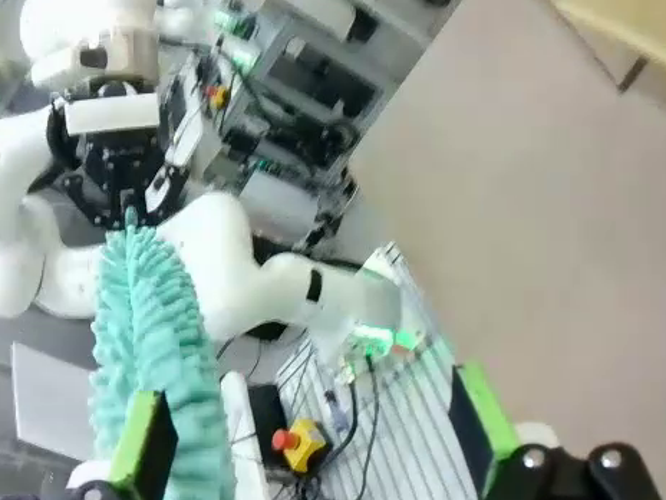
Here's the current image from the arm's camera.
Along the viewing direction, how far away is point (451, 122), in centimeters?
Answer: About 76.9 centimeters
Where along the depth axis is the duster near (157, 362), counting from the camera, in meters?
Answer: About 0.270 meters
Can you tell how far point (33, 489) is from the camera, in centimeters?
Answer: About 238.9 centimeters
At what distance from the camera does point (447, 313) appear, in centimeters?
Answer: About 66.4 centimeters
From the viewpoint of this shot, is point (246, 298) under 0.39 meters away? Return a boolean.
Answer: False
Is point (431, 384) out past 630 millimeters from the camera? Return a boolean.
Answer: True
